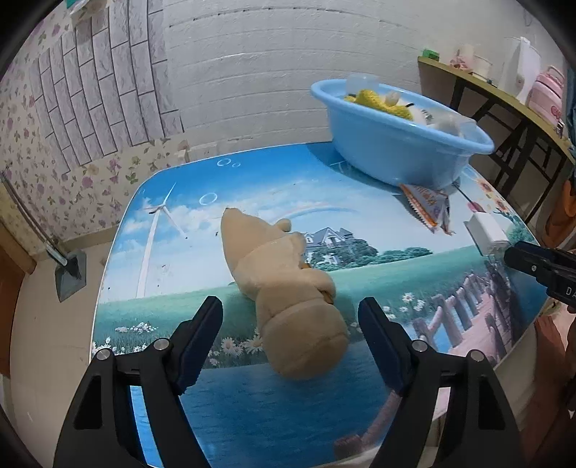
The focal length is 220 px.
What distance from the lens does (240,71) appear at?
0.526m

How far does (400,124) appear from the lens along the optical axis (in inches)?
5.76

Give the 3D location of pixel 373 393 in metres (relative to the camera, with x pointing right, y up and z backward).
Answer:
(0.053, -0.096, -0.106)

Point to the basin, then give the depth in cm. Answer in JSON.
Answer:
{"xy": [396, 144], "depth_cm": 17.7}

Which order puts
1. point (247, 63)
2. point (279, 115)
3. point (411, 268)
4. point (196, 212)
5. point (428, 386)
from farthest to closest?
point (279, 115)
point (247, 63)
point (196, 212)
point (411, 268)
point (428, 386)

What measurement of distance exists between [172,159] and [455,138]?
2.761 feet

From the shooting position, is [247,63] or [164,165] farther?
[164,165]

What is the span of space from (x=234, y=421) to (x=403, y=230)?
0.691 ft

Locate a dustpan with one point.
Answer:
(70,274)

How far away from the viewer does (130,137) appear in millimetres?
580

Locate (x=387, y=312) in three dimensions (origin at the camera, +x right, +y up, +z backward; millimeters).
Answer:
(72, -52, -142)

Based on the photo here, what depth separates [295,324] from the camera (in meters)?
0.097

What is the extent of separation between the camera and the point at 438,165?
0.580 ft

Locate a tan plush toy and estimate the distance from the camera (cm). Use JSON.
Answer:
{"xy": [288, 288], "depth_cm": 11.4}

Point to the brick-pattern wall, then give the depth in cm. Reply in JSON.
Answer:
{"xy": [252, 72], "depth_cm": 53.7}

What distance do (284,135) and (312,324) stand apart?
2.531ft

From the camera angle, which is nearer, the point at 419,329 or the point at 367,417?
the point at 367,417

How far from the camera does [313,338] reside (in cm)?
9.2

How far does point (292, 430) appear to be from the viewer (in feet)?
0.311

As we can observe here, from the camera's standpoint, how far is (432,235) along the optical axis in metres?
0.189

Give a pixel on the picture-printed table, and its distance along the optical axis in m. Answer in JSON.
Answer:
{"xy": [180, 252], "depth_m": 0.183}

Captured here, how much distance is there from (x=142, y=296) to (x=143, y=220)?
10.4cm
